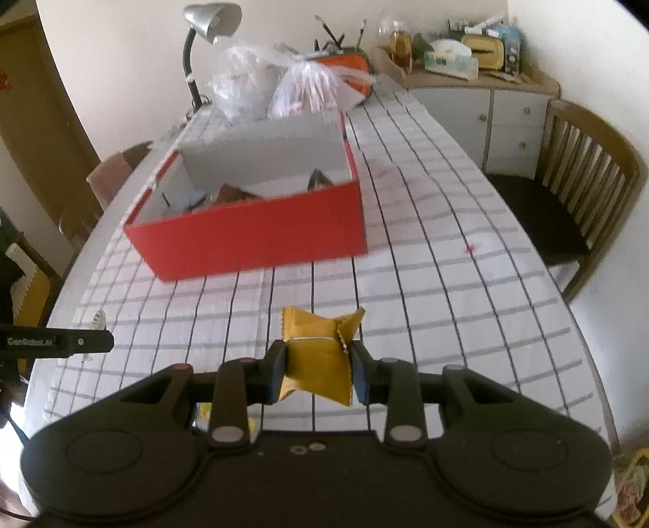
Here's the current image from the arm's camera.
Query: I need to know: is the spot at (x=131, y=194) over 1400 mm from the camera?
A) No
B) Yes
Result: A)
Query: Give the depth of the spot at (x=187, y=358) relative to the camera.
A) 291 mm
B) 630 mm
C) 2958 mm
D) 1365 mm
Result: A)
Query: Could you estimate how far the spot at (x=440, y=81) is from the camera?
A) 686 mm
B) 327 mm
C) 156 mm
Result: A)
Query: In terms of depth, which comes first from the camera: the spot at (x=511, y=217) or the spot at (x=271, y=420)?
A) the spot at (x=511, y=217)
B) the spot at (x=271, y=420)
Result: B)
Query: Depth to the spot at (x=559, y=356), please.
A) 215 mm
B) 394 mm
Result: A)
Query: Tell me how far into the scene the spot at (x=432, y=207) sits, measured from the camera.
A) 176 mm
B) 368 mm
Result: B)
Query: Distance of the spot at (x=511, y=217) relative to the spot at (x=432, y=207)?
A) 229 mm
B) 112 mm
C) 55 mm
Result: B)
